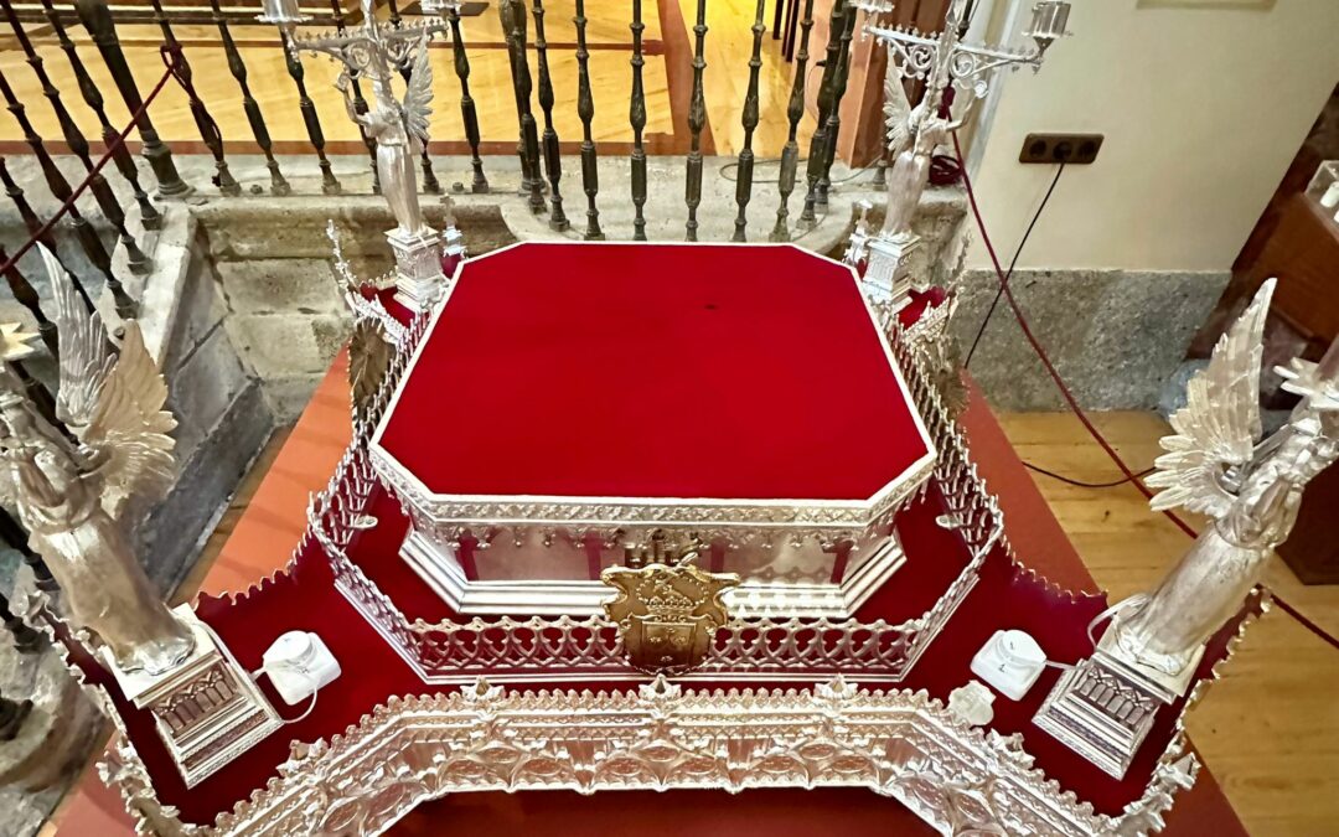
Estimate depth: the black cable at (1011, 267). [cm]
209.8cm
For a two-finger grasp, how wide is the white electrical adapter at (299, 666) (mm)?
81mm
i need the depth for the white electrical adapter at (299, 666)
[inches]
42.3in
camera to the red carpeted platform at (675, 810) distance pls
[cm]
110.5cm
